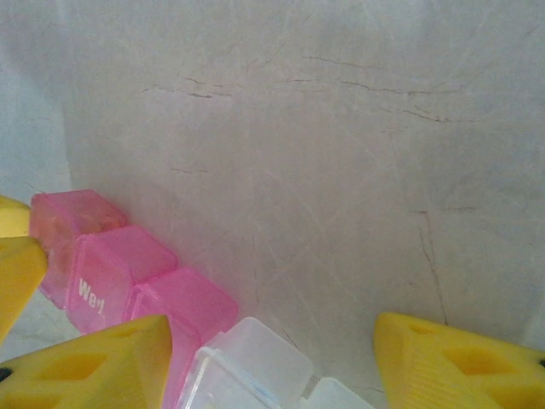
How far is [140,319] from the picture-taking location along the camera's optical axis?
0.084m

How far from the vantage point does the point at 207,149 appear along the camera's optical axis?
11.6 centimetres

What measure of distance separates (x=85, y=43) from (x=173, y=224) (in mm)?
87

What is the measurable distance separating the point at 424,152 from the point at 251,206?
0.175ft

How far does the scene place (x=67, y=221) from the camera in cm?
11.8

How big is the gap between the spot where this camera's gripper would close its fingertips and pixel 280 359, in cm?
1.3

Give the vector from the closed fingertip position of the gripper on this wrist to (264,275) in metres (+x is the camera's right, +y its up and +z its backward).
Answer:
(-0.003, 0.012, -0.016)

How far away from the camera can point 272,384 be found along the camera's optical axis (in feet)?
0.301

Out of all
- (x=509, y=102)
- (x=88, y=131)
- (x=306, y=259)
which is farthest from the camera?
(x=88, y=131)

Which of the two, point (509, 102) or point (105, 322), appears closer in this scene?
point (509, 102)

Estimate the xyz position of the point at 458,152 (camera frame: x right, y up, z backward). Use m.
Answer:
(0.047, 0.013, -0.082)

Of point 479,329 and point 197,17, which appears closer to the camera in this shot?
point 479,329

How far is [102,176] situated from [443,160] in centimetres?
12.7

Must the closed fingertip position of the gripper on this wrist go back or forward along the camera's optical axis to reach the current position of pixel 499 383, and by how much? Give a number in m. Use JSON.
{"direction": "back", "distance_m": 0.035}

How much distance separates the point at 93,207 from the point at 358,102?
10.5cm

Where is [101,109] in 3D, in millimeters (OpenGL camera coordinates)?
(-69, 40, -138)

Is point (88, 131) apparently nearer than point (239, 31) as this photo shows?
No

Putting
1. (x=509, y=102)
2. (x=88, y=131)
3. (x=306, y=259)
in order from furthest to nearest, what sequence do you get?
(x=88, y=131) > (x=306, y=259) > (x=509, y=102)

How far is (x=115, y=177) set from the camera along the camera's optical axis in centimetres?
13.7

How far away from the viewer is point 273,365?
0.096 metres

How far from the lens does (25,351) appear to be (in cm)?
17.6

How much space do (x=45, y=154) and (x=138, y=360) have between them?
129 millimetres

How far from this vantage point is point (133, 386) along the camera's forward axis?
68mm

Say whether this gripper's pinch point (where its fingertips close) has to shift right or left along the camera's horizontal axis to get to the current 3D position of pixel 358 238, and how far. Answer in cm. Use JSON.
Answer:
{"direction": "right", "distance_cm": 2.4}

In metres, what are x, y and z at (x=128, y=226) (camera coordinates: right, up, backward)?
(-0.056, -0.008, -0.133)

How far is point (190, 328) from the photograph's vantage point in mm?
95

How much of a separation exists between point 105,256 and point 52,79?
9.7 cm
